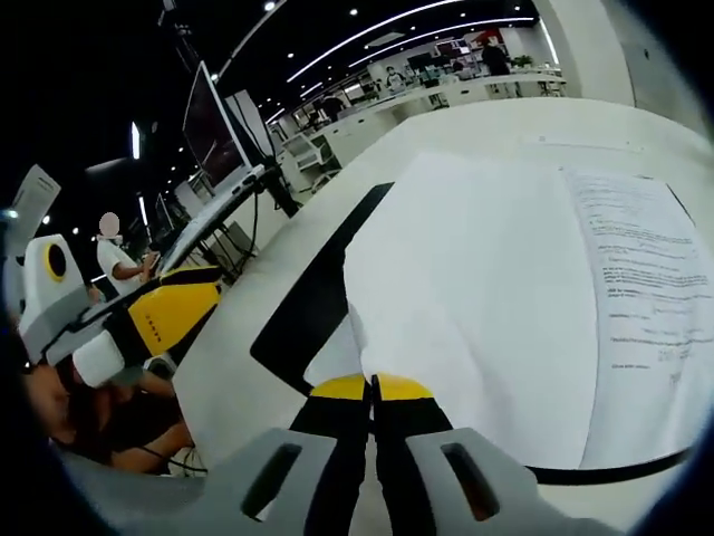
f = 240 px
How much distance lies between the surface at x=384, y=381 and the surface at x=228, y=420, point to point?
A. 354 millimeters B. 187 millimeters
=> B
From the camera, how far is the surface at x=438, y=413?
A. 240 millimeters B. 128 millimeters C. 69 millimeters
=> C
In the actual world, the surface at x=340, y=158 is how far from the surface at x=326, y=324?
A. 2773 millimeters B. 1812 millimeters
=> A
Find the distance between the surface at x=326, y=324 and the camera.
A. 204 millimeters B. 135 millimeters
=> A
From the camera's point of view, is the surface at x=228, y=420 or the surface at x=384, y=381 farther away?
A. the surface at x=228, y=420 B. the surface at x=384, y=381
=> A
